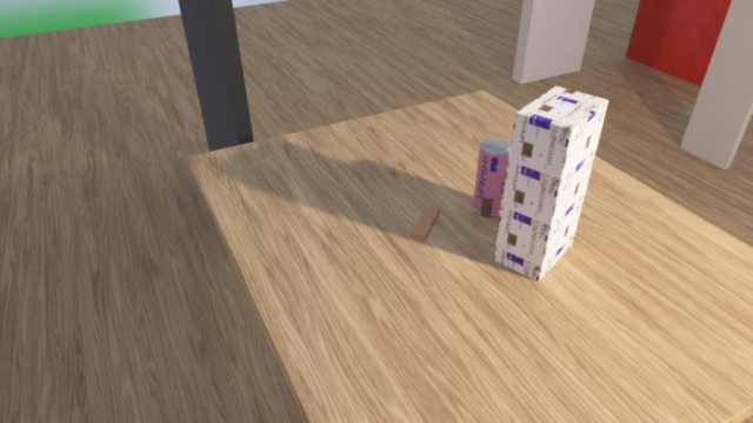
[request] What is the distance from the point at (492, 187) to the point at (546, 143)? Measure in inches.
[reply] 8.5
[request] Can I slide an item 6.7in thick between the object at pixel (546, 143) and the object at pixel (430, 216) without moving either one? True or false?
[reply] False.
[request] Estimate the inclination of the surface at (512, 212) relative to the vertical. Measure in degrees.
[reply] 0
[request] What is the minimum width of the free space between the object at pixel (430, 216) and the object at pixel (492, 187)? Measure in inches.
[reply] 2.4
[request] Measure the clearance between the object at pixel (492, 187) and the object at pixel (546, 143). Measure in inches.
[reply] 2.1
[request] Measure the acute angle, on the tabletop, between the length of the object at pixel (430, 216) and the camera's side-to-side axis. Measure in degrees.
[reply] 69
